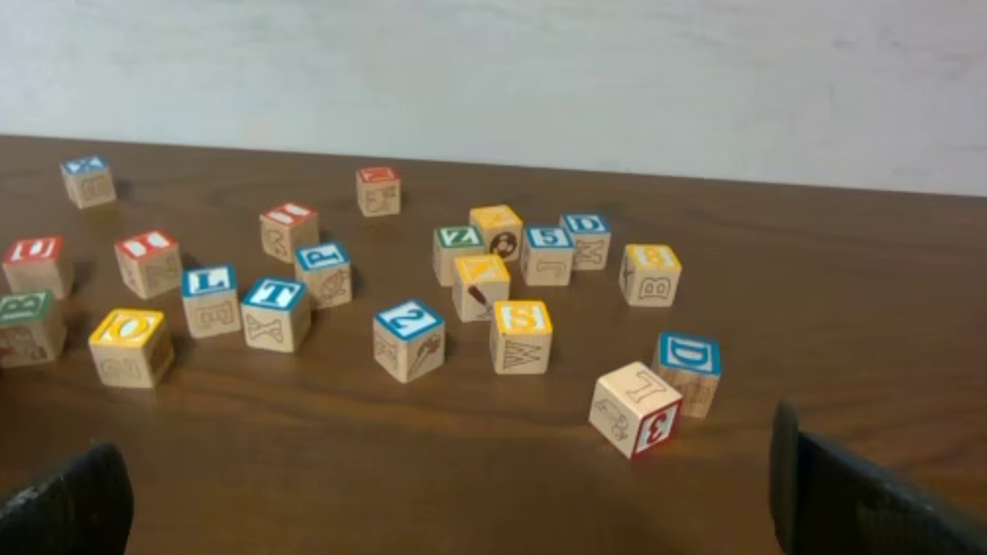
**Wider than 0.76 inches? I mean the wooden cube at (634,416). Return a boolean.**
true

